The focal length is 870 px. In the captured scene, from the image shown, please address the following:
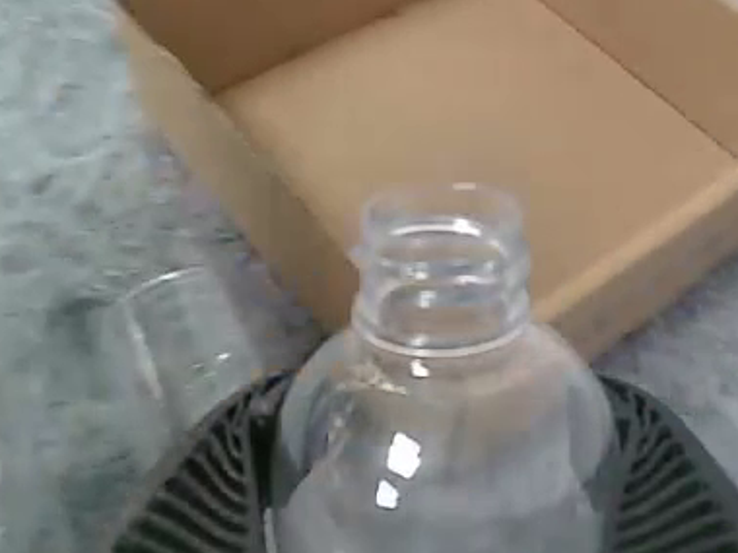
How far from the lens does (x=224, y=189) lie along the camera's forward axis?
0.254m

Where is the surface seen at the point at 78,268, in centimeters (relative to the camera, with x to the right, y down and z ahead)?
(-7.9, -0.3, 25.6)

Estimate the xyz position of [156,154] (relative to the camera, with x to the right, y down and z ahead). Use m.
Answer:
(-0.065, -0.038, 0.278)

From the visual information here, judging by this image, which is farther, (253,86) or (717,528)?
(253,86)

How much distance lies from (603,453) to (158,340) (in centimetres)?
15.8

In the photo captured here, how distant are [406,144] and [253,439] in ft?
0.584

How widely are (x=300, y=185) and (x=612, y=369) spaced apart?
0.357 feet

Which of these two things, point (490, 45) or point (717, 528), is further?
point (490, 45)

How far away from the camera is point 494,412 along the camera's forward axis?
0.359ft

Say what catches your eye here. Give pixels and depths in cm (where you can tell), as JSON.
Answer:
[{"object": "box", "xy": [488, 78], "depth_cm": 29.6}, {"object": "clear bottle", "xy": [434, 406]}]

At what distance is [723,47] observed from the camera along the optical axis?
0.850 feet

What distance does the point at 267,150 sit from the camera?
28.0cm

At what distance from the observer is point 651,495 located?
0.101 metres

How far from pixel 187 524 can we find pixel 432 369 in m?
0.033

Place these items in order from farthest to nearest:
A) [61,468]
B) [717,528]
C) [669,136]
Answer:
[669,136] → [61,468] → [717,528]

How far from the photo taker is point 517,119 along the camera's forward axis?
0.287 m

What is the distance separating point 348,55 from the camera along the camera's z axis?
302 millimetres

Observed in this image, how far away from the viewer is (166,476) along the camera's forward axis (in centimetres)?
10.6
